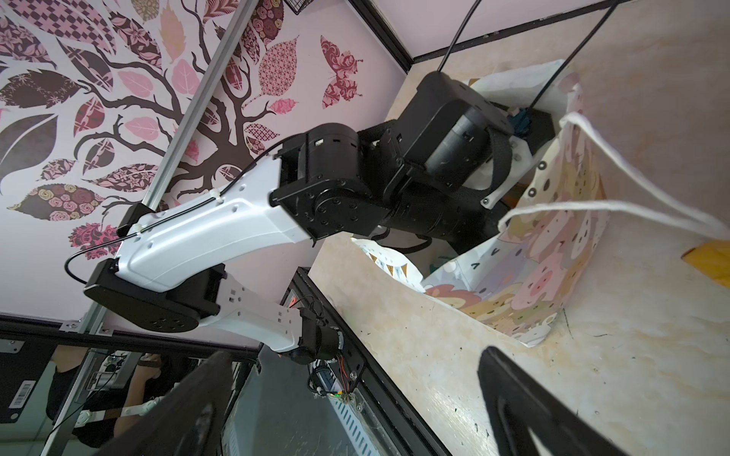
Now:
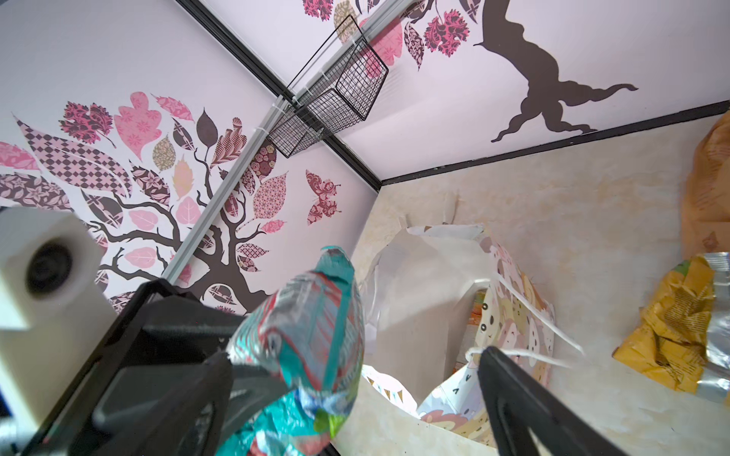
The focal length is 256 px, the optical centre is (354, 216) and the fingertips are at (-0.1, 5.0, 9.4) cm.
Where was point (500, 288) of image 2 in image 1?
[570, 148]
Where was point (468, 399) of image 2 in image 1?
[488, 277]
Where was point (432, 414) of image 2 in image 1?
[439, 288]
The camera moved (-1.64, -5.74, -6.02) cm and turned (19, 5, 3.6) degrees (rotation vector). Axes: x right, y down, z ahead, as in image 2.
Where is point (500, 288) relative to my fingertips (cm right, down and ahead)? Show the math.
Same point in image 1: (570, 148)
Lens distortion: small, but non-square pixels can throw off triangulation
Depth ≈ 25.5 cm
Right of the camera ≈ 14.6 cm
Down from the camera ≈ 6.8 cm
Offset = (right, down, depth) − fingertips = (14.6, 6.8, 25.5) − (-0.1, 5.0, 9.4) = (14.7, 1.8, 16.1) cm
Between the fingers? no
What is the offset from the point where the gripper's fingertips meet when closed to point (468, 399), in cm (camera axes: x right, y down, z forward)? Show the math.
Same point in image 1: (488, 277)
Lens distortion: small, but non-square pixels can throw off triangulation
Depth ≈ 22.8 cm
Right of the camera ≈ 10.2 cm
Down from the camera ≈ 15.4 cm
Offset = (right, down, depth) − fingertips = (10.2, 15.4, 22.8) − (-0.1, 5.0, 9.4) = (10.3, 10.4, 13.4) cm
Between the fingers? no
